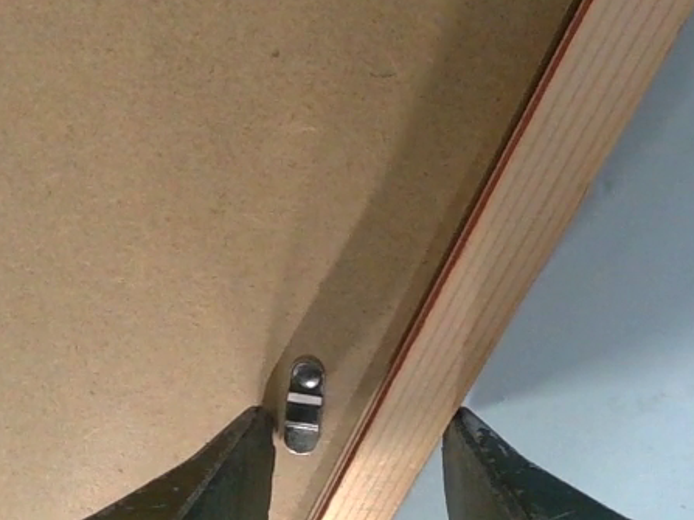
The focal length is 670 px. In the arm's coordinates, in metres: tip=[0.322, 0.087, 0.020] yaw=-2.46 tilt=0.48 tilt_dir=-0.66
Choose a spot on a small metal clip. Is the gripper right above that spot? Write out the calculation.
Small metal clip: pixel (301, 426)
Where the gripper would land: (357, 419)
Offset right in the picture: about -0.012 m
Offset up in the picture: about -0.002 m
Picture right, in the arm's axes = (cos(yaw), sin(yaw)) = (cos(-2.46), sin(-2.46)) = (-0.777, -0.630)
Picture up, in the arm's axes = (-sin(yaw), cos(yaw)) = (0.630, -0.777)
Move = offset right * picture right + offset up * picture up = -0.012 * (-0.777, -0.630) + (-0.002) * (0.630, -0.777) = (0.008, 0.009) m
Target = tip + move = (0.322, 0.087) + (0.008, 0.009) = (0.330, 0.096) m
Distance to move = sqrt(0.008^2 + 0.009^2) = 0.012 m
Lined up (within 0.02 m)? 0.012 < 0.02, so yes
